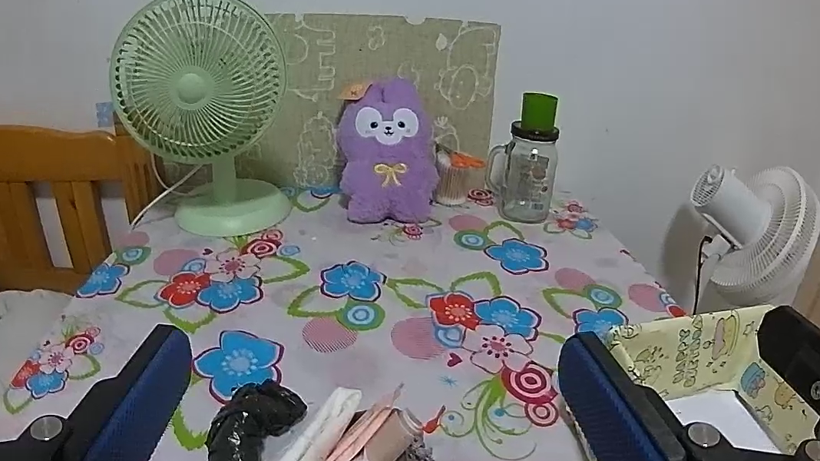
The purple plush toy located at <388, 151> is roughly 14.5 cm across.
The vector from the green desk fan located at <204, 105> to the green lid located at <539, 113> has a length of 44.6 cm.
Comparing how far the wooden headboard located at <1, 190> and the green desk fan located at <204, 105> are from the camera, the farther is the wooden headboard.
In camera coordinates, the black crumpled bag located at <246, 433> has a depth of 29.1 cm.
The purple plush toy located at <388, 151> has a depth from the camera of 66.0 cm.
